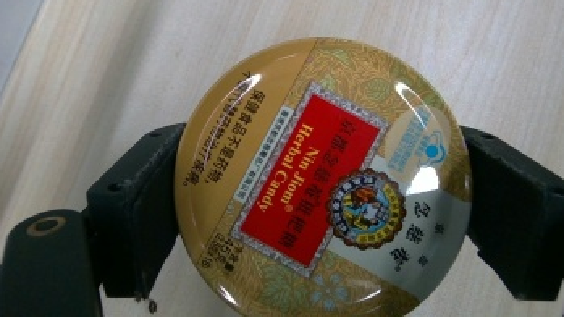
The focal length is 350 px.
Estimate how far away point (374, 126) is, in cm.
7.7
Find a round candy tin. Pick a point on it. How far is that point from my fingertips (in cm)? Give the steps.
Where the fingertips would meet: at (316, 143), depth ≈ 11.2 cm
Round candy tin: at (324, 190), depth ≈ 7.7 cm
Forward = object depth - fingertip depth = 7.7 - 11.2 = -3.5 cm
Right of the fingertips ≈ -0.2 cm
Down from the fingertips ≈ 0.8 cm
Straight-line distance = √(forward² + right² + down²) = √((-3.5)² + (-0.2)² + 0.8²) = 3.6 cm
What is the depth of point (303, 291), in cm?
7.5
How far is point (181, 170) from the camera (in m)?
0.08
